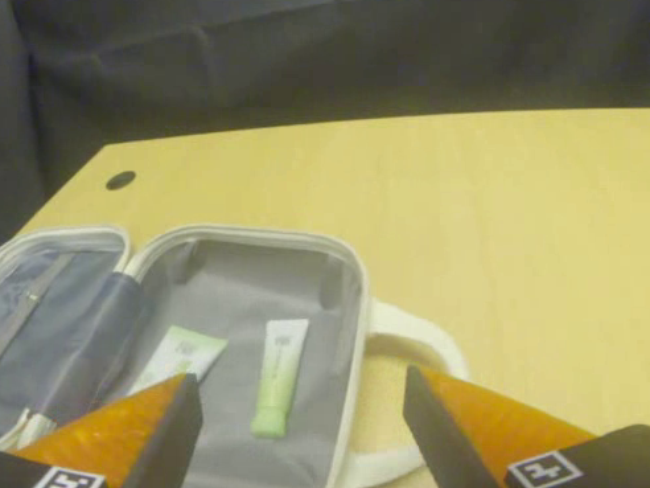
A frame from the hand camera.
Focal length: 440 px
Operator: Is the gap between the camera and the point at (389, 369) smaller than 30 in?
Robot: yes
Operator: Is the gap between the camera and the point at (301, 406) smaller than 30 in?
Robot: yes
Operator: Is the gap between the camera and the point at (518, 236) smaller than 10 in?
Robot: no
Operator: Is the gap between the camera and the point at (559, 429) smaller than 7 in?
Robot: yes
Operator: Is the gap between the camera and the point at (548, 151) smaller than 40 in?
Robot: yes
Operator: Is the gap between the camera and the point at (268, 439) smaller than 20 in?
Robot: yes
